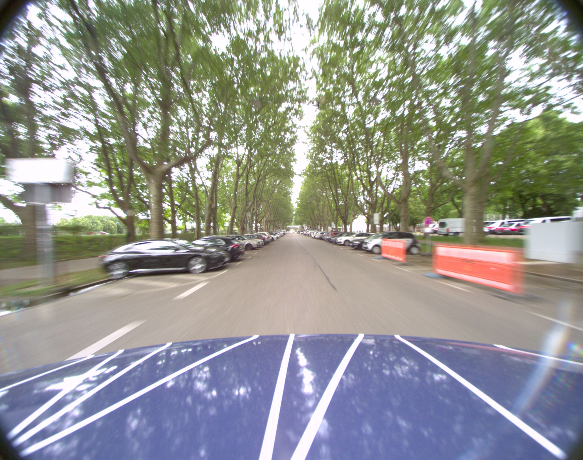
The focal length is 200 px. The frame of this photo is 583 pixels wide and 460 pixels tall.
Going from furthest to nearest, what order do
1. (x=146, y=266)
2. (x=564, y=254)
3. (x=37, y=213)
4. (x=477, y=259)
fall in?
(x=37, y=213) → (x=564, y=254) → (x=146, y=266) → (x=477, y=259)

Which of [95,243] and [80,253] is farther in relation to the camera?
[95,243]

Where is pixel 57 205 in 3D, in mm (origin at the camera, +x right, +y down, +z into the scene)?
(-8076, -905, 7019)

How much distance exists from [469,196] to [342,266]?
9143 millimetres

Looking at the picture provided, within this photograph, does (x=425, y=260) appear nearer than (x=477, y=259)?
No

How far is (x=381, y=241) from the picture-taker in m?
13.5

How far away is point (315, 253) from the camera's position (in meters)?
14.7

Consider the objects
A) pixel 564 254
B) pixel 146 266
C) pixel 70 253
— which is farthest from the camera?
pixel 70 253

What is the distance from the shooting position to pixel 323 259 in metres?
11.8

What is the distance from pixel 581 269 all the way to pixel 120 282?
1681cm

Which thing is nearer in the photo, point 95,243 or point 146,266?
point 146,266

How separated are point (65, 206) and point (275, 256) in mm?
9951

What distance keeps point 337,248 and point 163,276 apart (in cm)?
1386

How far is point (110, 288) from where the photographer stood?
282 inches

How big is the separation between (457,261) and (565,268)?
258 inches

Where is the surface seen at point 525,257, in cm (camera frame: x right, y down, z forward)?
(1273, 136, 1117)

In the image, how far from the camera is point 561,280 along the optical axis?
22.2 feet

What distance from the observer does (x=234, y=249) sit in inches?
428

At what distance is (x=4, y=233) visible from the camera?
1139 cm

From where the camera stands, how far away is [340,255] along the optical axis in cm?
1367

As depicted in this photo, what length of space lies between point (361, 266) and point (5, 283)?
14.1 meters

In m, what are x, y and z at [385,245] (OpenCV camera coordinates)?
(4.90, 0.70, 10.77)

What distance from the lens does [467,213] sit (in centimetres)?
1202
